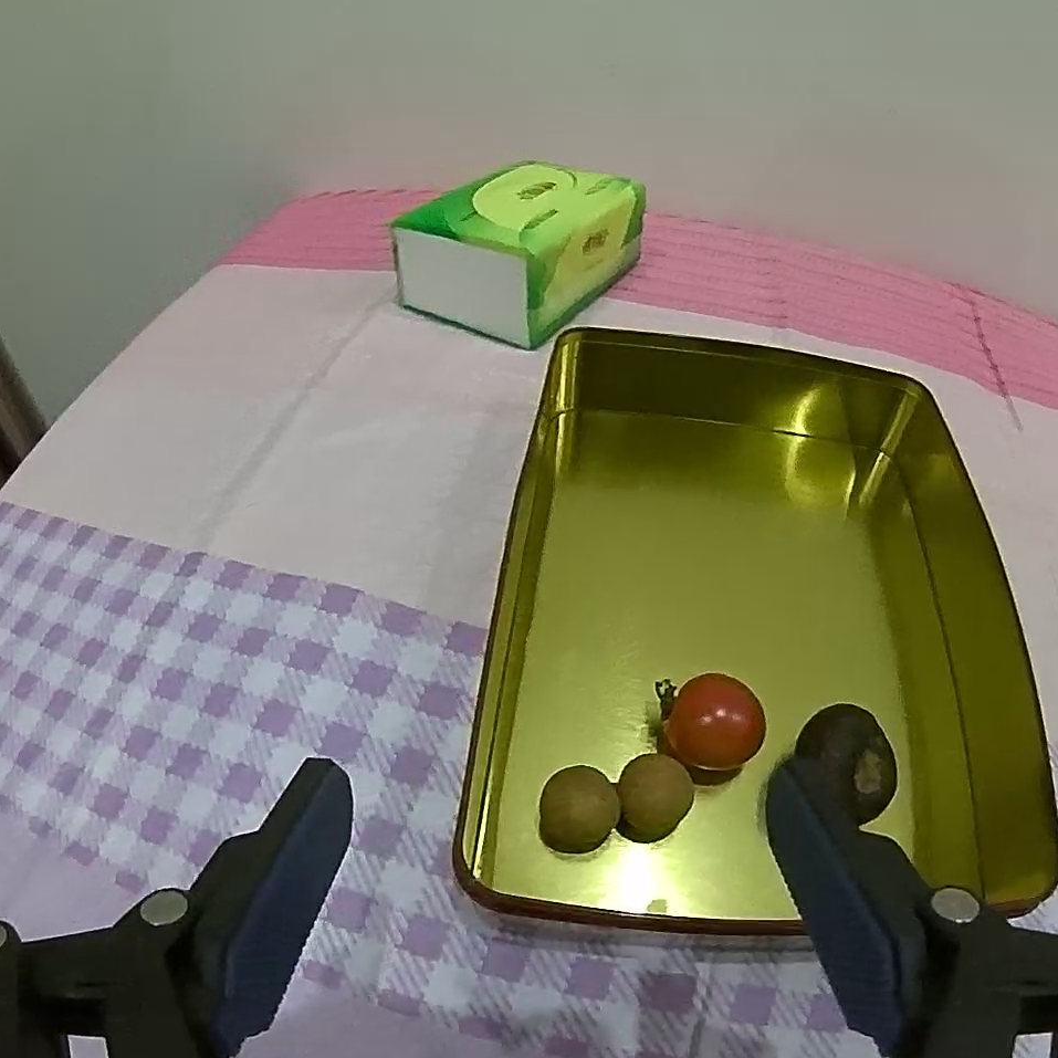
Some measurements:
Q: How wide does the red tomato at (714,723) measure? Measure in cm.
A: 3.2 cm
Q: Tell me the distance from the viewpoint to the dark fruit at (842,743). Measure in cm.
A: 19.4 cm
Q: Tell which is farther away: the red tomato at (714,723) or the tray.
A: the tray
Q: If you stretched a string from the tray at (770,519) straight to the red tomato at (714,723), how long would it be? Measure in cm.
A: 11.7 cm
